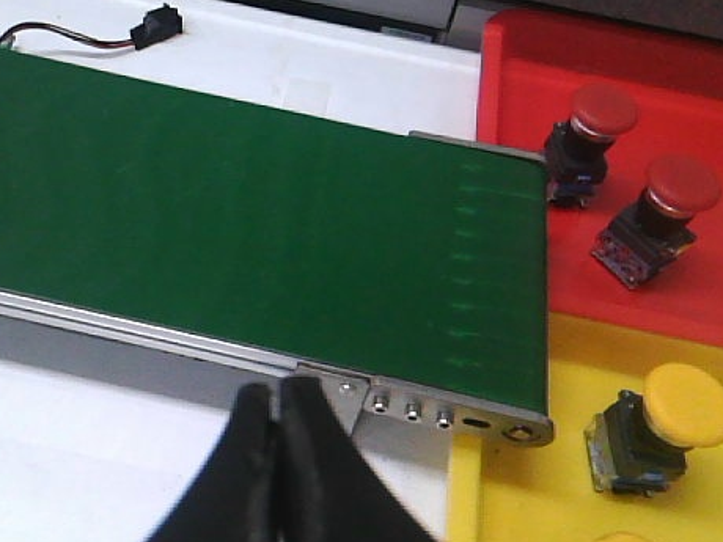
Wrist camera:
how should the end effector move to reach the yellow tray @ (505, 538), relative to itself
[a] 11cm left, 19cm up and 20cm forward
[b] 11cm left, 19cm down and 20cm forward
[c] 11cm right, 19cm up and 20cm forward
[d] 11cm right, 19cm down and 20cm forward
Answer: [d] 11cm right, 19cm down and 20cm forward
